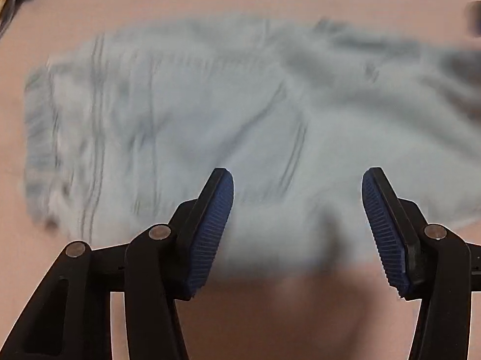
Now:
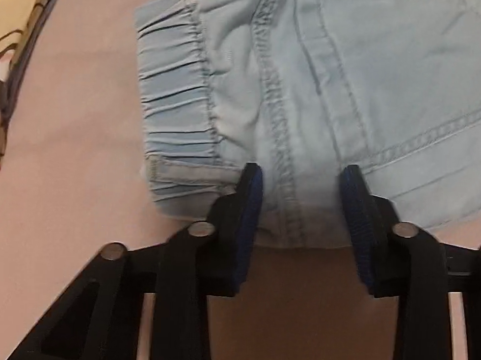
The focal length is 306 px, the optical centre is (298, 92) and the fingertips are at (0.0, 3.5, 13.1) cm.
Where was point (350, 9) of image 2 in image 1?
[174, 93]
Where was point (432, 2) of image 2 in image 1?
[251, 90]
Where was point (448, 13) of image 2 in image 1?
[263, 102]
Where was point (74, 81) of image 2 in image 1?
out of view
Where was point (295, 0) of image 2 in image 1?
[129, 83]
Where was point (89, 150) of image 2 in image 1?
out of view
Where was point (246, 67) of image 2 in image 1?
[81, 134]
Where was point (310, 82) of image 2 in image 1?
[126, 153]
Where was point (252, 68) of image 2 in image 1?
[84, 135]
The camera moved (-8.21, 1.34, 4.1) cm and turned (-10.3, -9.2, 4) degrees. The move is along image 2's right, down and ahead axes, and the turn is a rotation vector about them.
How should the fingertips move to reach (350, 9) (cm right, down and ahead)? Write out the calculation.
Same point in image 1: (174, 93)
Lens distortion: too large to triangulate
Depth: about 16.0 cm
Right of the camera: about 2.8 cm
Down from the camera: about -4.5 cm
From the fingertips = (right, down, depth) - fingertips = (2.8, -4.5, 16.0) - (0.0, 3.5, 13.1) = (2.8, -8.0, 2.9) cm
If I closed now, would that point be between the fingertips? no
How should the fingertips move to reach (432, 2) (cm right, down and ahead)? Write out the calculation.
Same point in image 1: (251, 90)
Lens distortion: too large to triangulate
Depth: about 16.4 cm
Right of the camera: about 8.0 cm
Down from the camera: about -5.4 cm
From the fingertips = (right, down, depth) - fingertips = (8.0, -5.4, 16.4) - (0.0, 3.5, 13.1) = (8.0, -8.9, 3.3) cm
If I closed now, would that point be between the fingertips? no
